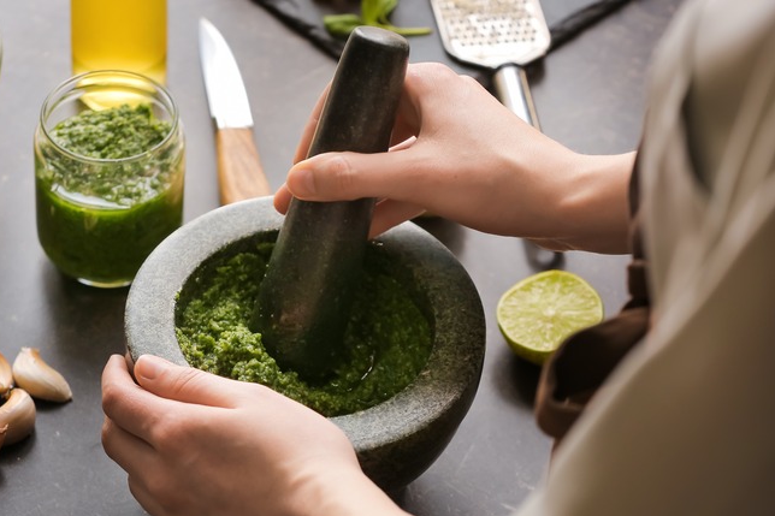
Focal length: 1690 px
how far away is the halved lime from the camera in this shot
Roughly is fine.
Answer: Around 0.88 meters
Depth reading at the kitchen knife? Roughly is fine.
Answer: Around 0.96 meters
Would you say the glass jar of pesto is behind the stone mortar, depth-wise, from the camera's view?
Answer: Yes
Which is more close to camera, the stone pestle or pixel x=271, y=52?
Answer: The stone pestle
Could you figure out which of pixel x=367, y=148 and pixel x=721, y=300 is farther away?
Answer: Pixel x=367, y=148
How much distance separates the camera from pixel x=747, y=130? Roughly is fine.
Answer: Around 0.52 meters
